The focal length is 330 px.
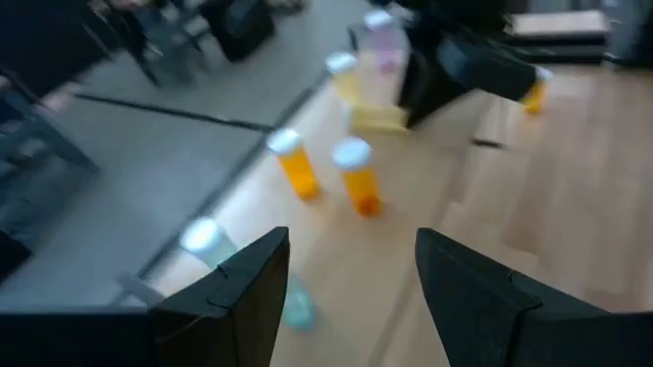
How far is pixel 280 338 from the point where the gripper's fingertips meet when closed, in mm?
143

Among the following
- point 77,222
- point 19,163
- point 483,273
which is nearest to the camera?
point 483,273

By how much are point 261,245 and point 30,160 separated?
10.571ft

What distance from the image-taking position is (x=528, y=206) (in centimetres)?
38.3

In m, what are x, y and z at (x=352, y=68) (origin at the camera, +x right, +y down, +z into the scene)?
(0.024, -0.116, 0.325)

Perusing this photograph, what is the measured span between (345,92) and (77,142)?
3493 mm

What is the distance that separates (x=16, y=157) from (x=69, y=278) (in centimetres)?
127.7

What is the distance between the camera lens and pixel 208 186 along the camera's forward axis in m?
1.988

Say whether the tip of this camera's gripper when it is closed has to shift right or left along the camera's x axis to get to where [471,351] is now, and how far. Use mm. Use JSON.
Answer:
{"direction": "right", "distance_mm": 23}

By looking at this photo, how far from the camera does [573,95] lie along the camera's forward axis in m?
0.478

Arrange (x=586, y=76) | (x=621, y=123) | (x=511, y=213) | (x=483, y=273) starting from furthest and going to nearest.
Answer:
(x=586, y=76)
(x=621, y=123)
(x=511, y=213)
(x=483, y=273)

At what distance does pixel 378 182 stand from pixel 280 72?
8.707 feet

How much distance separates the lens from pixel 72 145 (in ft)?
7.947

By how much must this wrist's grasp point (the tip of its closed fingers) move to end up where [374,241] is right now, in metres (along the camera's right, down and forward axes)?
(0.024, 0.021, 0.134)

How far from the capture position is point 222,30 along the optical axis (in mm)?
3011

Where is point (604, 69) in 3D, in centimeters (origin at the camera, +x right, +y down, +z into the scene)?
(41.8, -17.6, 49.5)

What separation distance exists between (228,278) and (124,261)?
6.662 ft

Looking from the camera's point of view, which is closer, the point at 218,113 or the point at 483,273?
the point at 483,273

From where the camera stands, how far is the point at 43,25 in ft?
10.852

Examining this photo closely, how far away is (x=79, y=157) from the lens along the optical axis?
2.443 meters

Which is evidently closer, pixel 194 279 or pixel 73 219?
pixel 194 279

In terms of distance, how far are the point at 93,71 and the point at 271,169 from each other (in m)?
4.583

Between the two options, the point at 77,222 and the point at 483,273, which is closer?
the point at 483,273

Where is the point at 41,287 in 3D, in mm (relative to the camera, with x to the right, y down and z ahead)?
(-1586, 564, 1804)

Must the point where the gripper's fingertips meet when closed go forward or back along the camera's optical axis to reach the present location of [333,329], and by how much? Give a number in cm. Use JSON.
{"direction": "forward", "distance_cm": 10.0}

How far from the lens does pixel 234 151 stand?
2.154 metres

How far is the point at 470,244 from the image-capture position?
0.374 meters
